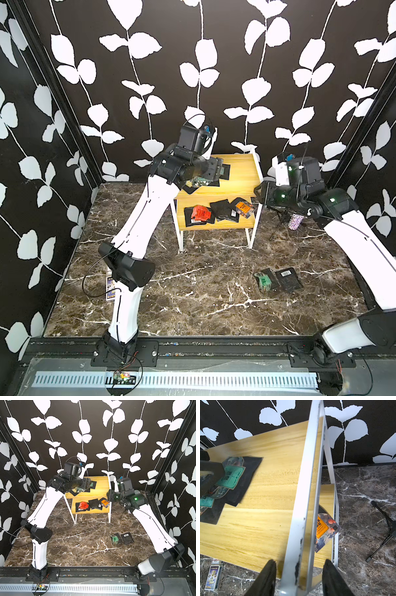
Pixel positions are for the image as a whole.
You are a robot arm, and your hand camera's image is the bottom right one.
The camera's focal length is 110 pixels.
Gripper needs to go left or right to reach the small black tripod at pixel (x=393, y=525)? right
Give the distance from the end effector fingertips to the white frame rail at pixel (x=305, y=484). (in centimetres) approximately 6.3 cm
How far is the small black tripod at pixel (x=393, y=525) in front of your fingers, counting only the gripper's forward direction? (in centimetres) approximately 17.9 cm
